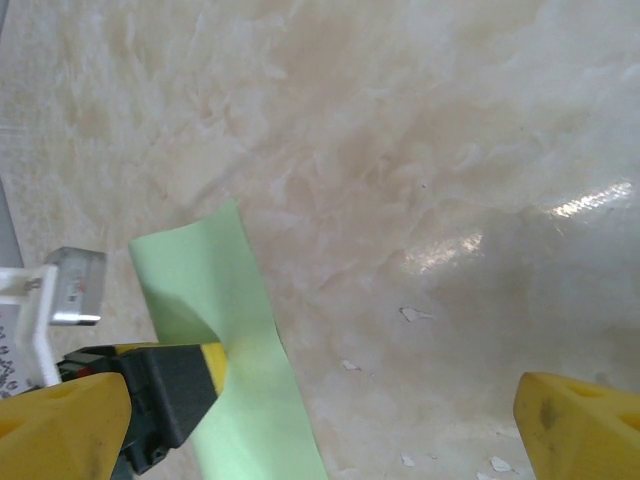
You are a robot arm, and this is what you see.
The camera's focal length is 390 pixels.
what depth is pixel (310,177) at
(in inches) Pixel (310,177) sits about 8.4 in away.
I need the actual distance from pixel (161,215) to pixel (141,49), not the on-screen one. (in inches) Looks like 5.1 in.
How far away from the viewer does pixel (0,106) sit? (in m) It's 0.586 m away.
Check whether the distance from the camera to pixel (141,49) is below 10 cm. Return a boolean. false
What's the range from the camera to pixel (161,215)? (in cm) Its depth is about 32.1 cm.
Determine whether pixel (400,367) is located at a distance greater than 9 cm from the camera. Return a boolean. true
